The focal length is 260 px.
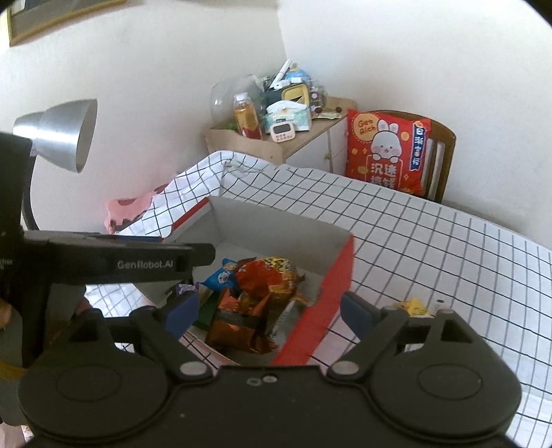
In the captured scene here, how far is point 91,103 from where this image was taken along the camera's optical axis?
30.5 centimetres

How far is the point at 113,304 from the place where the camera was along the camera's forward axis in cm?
42.3

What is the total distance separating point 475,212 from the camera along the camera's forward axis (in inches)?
35.78

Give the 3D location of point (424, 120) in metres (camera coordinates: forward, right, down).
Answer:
(0.811, 0.609, -0.455)

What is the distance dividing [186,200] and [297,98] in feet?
2.108

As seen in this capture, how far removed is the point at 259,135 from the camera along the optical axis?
2.529ft

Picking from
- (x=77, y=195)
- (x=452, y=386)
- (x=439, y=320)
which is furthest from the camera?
(x=77, y=195)

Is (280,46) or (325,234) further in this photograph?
(280,46)

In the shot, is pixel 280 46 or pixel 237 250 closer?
pixel 237 250

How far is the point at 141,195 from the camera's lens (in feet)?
2.436

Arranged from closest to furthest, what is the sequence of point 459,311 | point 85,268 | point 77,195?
point 85,268
point 459,311
point 77,195

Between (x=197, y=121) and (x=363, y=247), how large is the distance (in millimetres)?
709

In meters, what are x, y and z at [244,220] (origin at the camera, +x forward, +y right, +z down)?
(0.437, -0.045, -0.024)

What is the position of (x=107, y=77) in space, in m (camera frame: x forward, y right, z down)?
(0.516, -0.465, -0.449)

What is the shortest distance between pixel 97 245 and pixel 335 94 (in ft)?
3.966

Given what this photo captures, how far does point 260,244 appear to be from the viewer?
17.56 inches

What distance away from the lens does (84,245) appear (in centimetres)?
9.4

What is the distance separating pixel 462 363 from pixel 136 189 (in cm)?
84.3

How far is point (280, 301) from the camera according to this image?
12.57 inches

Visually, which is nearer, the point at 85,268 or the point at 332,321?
the point at 85,268

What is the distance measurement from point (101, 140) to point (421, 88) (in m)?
1.149

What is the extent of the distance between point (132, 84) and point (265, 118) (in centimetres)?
46.5

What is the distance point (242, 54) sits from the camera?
0.847 m
